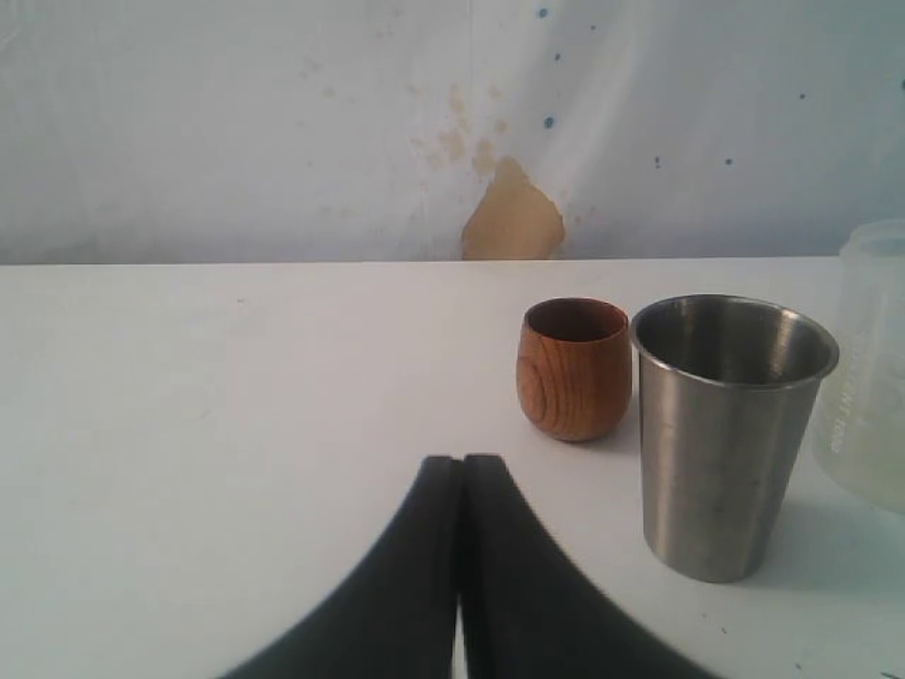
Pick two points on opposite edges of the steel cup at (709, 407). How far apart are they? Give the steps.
True size ≈ 13.6 cm
Edges: (654, 553), (751, 299)
Size in the image = √((751 − 654)² + (553 − 299)²) = 272 px
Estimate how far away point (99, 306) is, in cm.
65.1
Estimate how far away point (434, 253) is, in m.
0.76
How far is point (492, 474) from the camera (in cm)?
10.6
